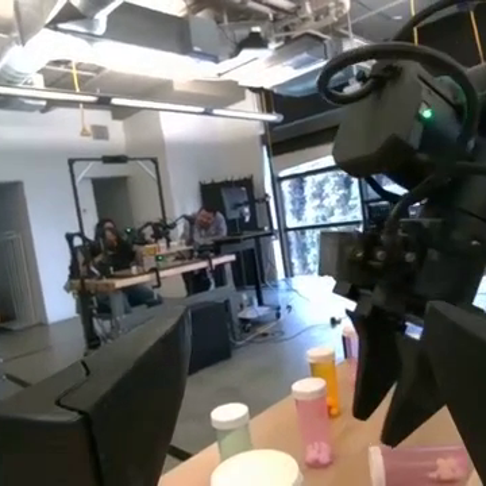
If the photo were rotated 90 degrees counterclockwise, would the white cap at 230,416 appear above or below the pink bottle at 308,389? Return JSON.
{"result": "below"}
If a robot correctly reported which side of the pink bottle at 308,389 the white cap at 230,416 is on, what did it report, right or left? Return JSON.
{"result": "left"}
